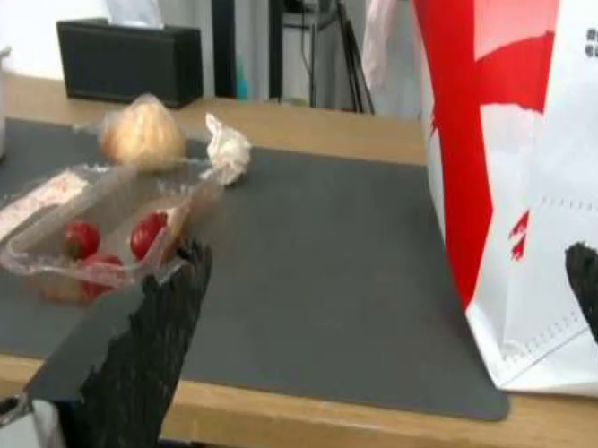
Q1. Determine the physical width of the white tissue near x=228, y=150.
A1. About 4.9 cm

